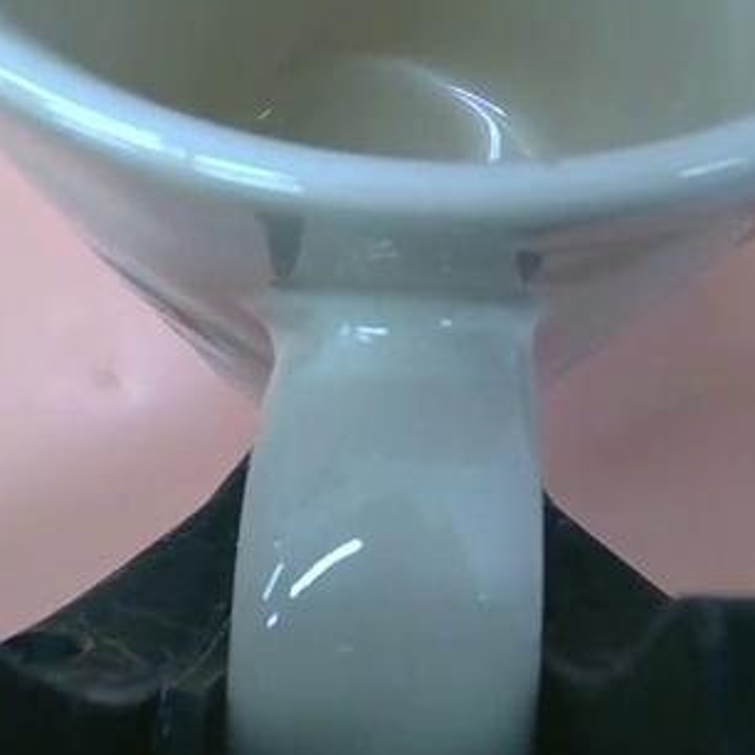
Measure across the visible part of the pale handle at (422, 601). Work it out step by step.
Actual span ~ 2.0 cm
Edges: (234, 587), (542, 611)
Span in the image = sqrt((542 - 234)**2 + (611 - 587)**2) = 309 px
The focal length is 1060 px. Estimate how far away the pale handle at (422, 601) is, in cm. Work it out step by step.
Distance = focal length * actual span / span in the image = 1060 * 2.0 / 309 = 6.9 cm
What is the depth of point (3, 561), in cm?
24.4
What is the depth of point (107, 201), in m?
0.069
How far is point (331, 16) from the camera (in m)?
0.194
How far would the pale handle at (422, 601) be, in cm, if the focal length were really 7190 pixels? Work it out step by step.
Distance = focal length * actual span / span in the image = 7190 * 2.0 / 309 = 46.5 cm
